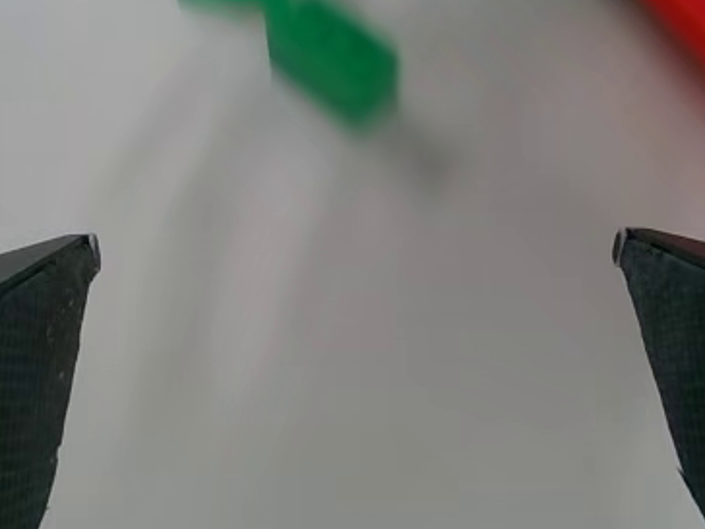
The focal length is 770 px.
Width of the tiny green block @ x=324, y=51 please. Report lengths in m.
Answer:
0.021 metres
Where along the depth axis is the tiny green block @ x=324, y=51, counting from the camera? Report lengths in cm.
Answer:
19.7 centimetres
